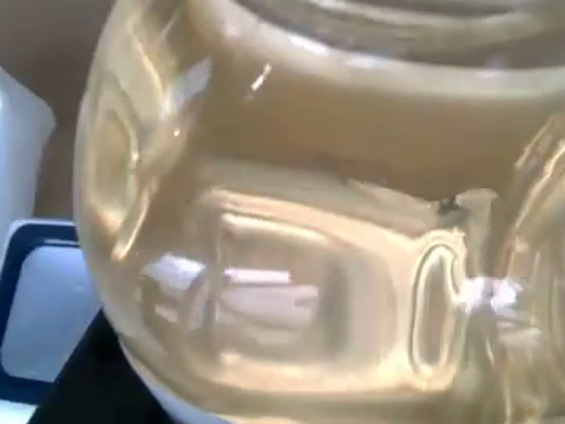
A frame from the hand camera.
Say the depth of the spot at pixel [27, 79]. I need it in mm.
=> That's 424 millimetres.
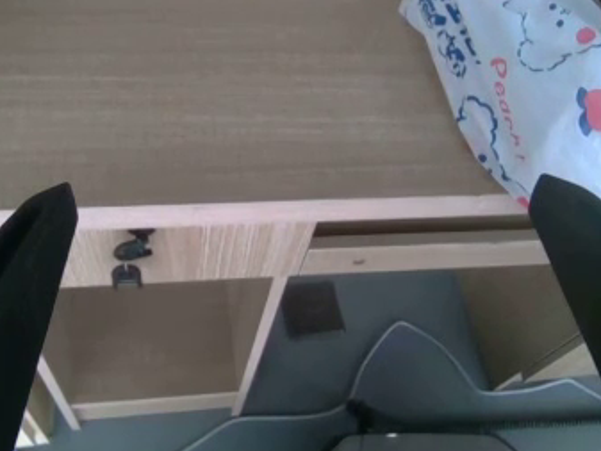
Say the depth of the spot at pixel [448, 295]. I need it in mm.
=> That's 1255 millimetres.
